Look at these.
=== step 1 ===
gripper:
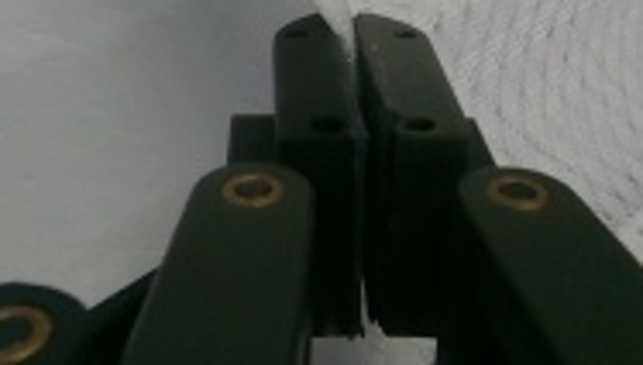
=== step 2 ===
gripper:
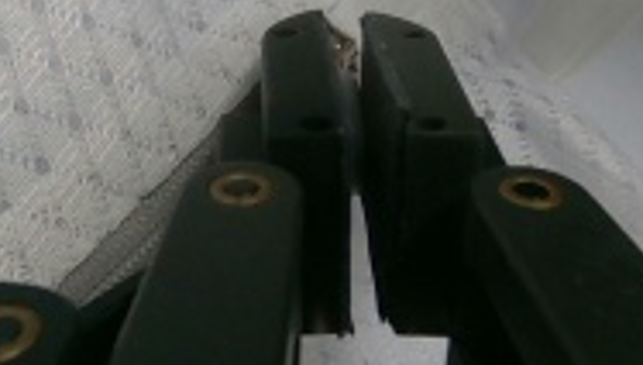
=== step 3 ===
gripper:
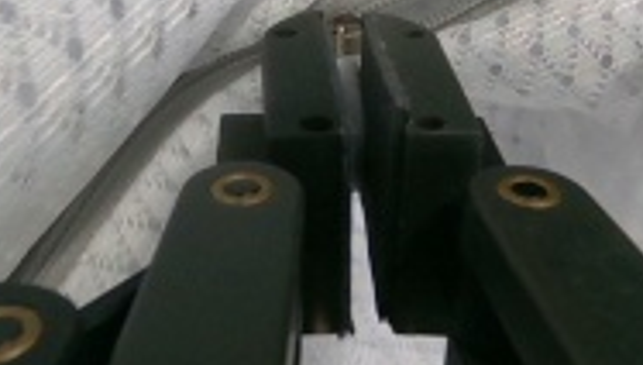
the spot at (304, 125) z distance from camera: 8.6 cm
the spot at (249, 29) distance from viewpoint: 12.2 cm
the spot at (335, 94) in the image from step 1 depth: 8.9 cm
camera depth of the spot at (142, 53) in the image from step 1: 12.3 cm
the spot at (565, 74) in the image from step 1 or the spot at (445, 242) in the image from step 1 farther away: The spot at (565, 74) in the image from step 1
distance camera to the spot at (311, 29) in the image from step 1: 10.2 cm
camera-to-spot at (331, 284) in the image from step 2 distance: 8.9 cm
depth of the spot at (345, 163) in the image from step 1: 8.3 cm
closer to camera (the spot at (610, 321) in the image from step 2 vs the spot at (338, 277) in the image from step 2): The spot at (610, 321) in the image from step 2
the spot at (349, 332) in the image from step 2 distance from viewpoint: 9.2 cm
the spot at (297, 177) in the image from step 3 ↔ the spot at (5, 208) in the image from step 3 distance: 3.9 cm
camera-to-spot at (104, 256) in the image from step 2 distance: 9.8 cm
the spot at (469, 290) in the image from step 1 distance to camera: 7.7 cm
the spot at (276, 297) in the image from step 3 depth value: 6.3 cm
